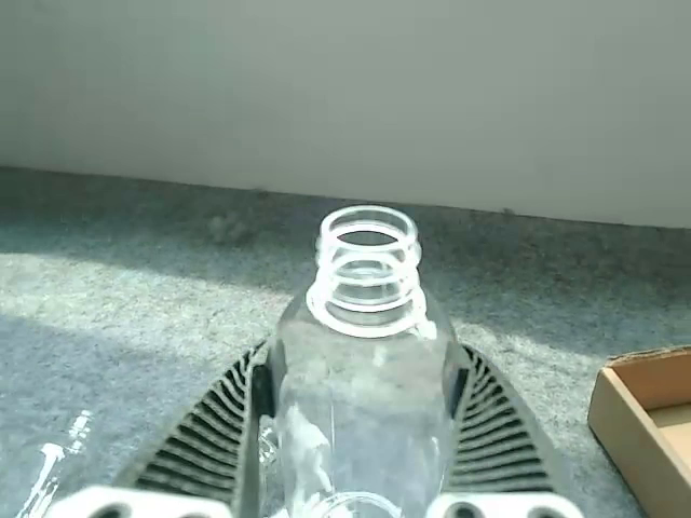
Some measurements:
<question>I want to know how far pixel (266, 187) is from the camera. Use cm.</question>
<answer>around 51cm</answer>
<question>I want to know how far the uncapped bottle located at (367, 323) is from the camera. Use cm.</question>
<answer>around 10cm</answer>
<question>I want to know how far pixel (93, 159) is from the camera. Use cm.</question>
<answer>around 56cm</answer>
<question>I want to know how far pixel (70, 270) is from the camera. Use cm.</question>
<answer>around 41cm</answer>
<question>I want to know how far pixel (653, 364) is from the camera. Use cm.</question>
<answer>around 25cm</answer>
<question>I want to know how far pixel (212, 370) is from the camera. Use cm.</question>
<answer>around 31cm</answer>
